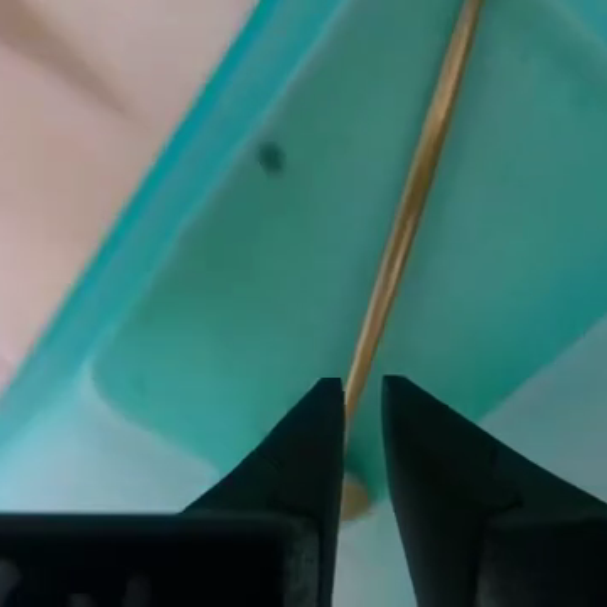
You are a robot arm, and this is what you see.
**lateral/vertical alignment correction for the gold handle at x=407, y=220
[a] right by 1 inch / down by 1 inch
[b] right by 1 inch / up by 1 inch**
[b]

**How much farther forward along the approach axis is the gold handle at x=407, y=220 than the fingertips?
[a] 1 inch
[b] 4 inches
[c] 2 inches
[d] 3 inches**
[c]

